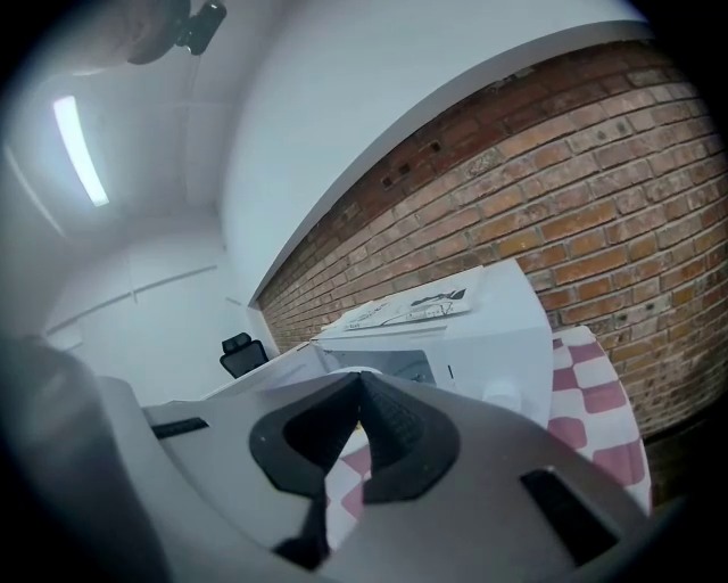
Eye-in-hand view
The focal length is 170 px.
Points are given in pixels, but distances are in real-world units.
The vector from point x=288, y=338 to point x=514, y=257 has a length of 188.9 cm.
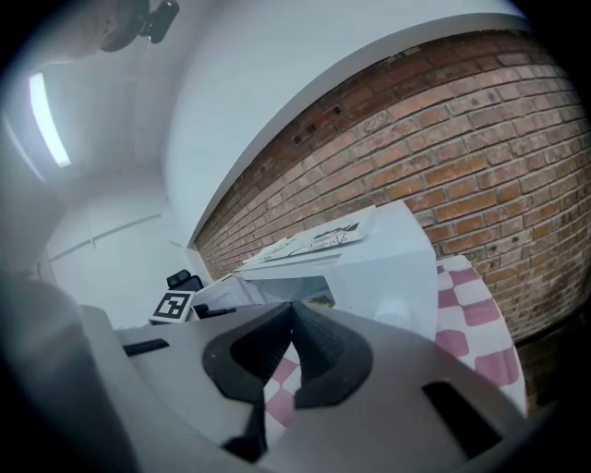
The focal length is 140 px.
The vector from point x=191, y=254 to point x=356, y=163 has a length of 254.3 cm.
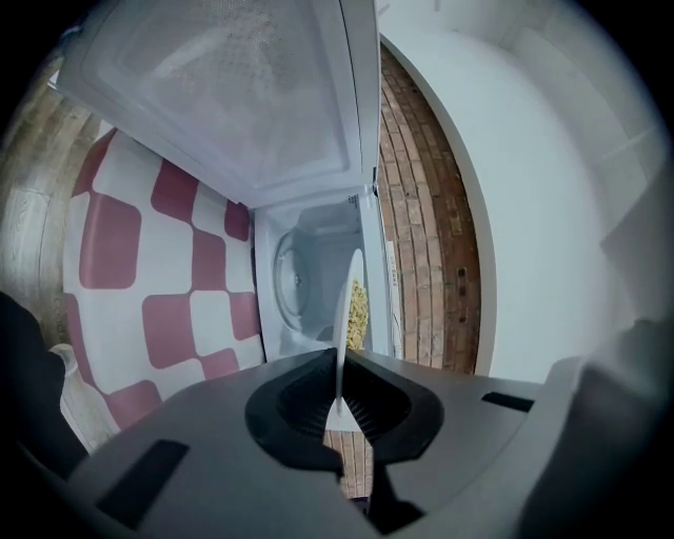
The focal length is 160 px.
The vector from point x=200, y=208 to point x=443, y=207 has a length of 76.0 cm.
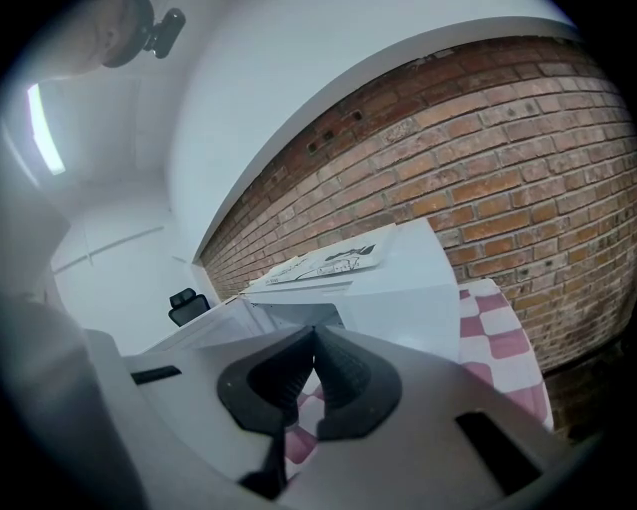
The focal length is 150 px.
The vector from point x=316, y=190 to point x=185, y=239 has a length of 198.1 cm.
